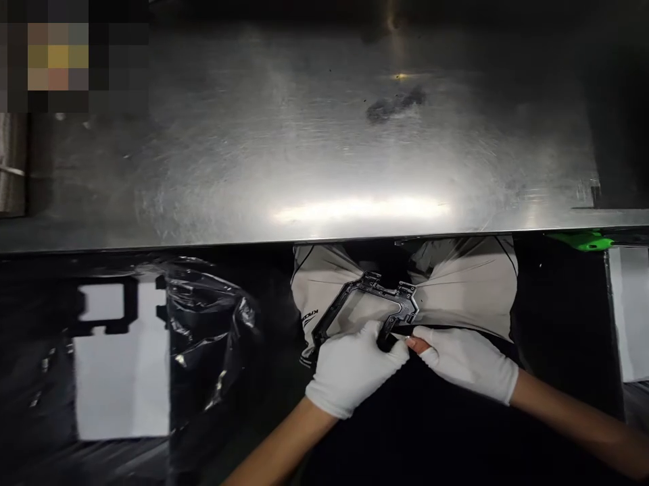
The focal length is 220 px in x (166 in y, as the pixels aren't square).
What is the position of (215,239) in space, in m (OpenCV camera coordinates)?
(-0.123, -0.005, 0.332)

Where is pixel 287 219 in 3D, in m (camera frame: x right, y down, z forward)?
(-0.041, -0.038, 0.302)

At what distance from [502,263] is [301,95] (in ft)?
1.528

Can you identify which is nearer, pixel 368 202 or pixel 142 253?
pixel 368 202

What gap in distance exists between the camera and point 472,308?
339 millimetres

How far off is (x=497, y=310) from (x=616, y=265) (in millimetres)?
477

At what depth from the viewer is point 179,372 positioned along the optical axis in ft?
1.536

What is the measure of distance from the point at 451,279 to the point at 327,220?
10.89 inches

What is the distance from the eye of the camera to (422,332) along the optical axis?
0.289 meters

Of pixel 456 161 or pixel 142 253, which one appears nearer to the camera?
pixel 456 161

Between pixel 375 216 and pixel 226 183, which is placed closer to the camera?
pixel 375 216

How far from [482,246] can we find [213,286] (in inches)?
19.45

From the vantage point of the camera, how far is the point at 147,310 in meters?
0.657

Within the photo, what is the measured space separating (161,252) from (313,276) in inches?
9.75

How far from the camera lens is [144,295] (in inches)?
26.44

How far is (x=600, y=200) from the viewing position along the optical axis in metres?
0.184

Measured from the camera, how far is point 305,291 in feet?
1.671

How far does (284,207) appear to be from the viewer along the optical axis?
30.6 centimetres

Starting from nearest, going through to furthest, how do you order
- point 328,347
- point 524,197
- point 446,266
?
point 524,197, point 328,347, point 446,266

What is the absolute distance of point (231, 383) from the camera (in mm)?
449

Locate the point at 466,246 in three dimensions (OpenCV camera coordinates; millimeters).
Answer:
(260, 10, 357)

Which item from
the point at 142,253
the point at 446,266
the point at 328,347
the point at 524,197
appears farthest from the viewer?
the point at 142,253

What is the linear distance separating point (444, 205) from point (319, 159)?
176 mm
